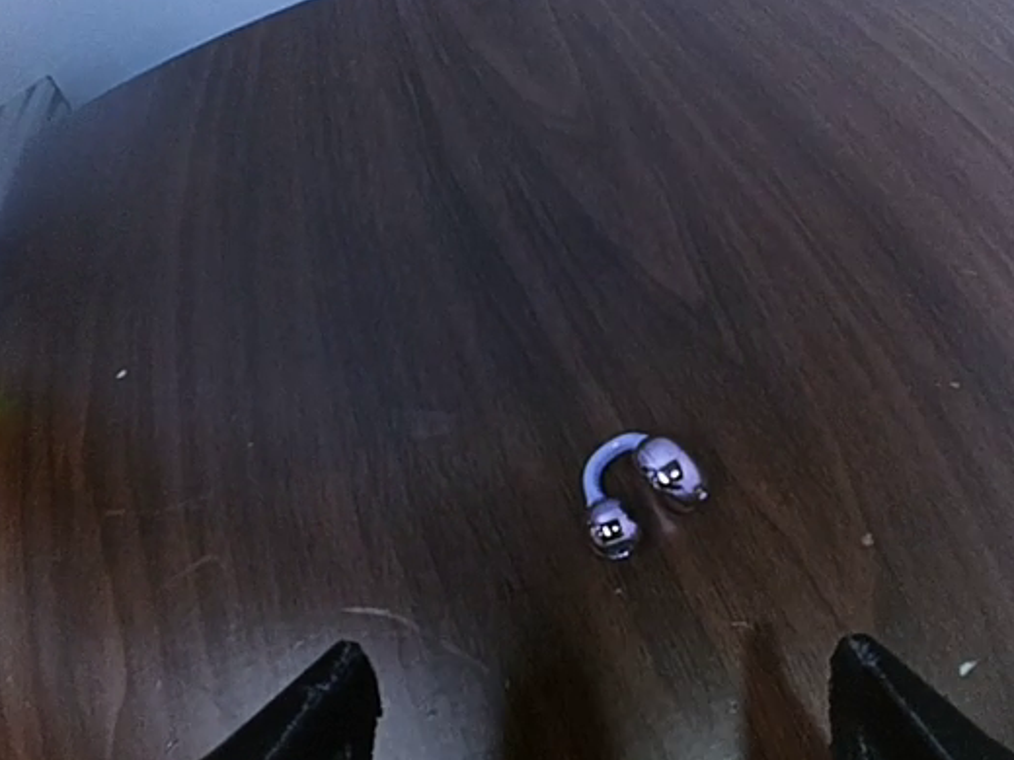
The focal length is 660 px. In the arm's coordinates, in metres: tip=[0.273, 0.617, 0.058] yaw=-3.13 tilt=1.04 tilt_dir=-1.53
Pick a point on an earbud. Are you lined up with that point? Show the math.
Earbud: at (667, 468)
Going straight down, the gripper lands at: (616, 698)
Error right in the picture ≈ 0.014 m
Error up in the picture ≈ 0.045 m
Picture right, in the arm's axes = (cos(yaw), sin(yaw)) = (cos(-3.13), sin(-3.13)) = (-1.000, -0.012)
Picture up, in the arm's axes = (-sin(yaw), cos(yaw)) = (0.012, -1.000)
Move = error right × picture right + error up × picture up = 0.014 × (-1.000, -0.012) + 0.045 × (0.012, -1.000) = (-0.013, -0.045) m
Goal = tip + move = (0.273, 0.617) + (-0.013, -0.045) = (0.260, 0.572) m
Distance to move = √((-0.013)² + (-0.045)²) = 0.047 m
Lined up (within 0.02 m)? 0.047 ≥ 0.02, so no
